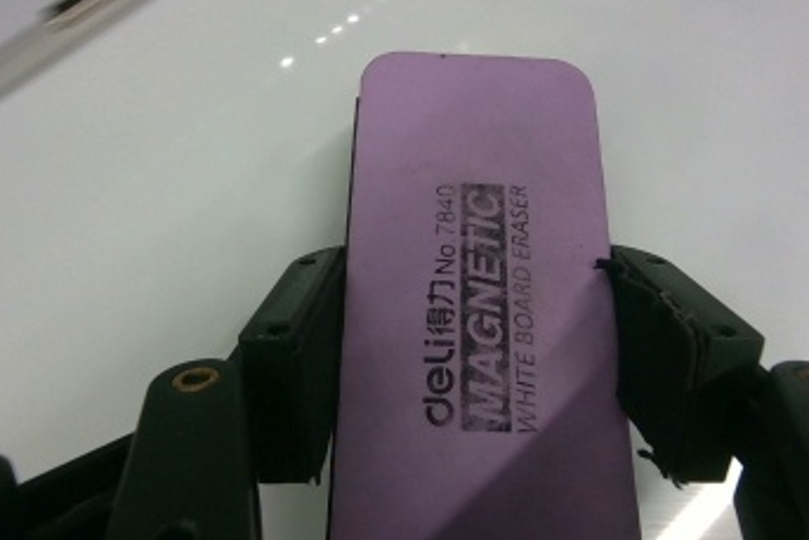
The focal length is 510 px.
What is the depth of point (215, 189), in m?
0.139
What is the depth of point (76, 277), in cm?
13.3
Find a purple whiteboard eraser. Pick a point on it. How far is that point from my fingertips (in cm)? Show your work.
Where the fingertips would meet: at (470, 303), depth ≈ 11.4 cm
Purple whiteboard eraser: at (484, 446), depth ≈ 7.7 cm
Forward = object depth - fingertip depth = 7.7 - 11.4 = -3.7 cm
Right of the fingertips ≈ -0.1 cm
Down from the fingertips ≈ 1.9 cm
Straight-line distance = √(forward² + right² + down²) = √((-3.7)² + (-0.1)² + 1.9²) = 4.2 cm
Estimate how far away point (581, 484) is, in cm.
7.6
